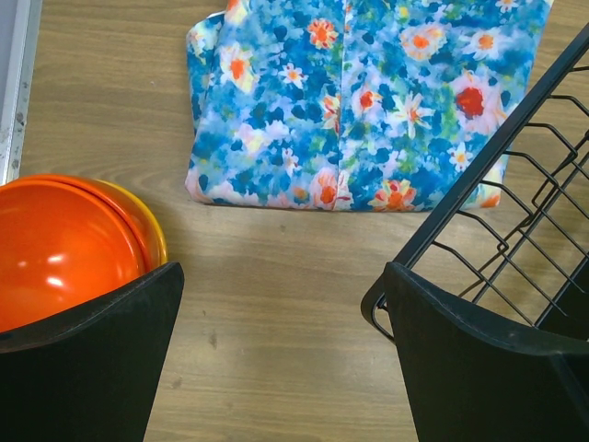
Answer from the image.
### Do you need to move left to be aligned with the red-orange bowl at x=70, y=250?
yes

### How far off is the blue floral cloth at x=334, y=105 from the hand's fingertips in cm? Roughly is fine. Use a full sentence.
The distance from the fingertips to the blue floral cloth is 18 cm.

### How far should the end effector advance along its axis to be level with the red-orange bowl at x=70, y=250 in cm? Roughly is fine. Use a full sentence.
Along the gripper's pointing direction, the red-orange bowl at x=70, y=250 lies ahead of the fingertips by 5 cm.

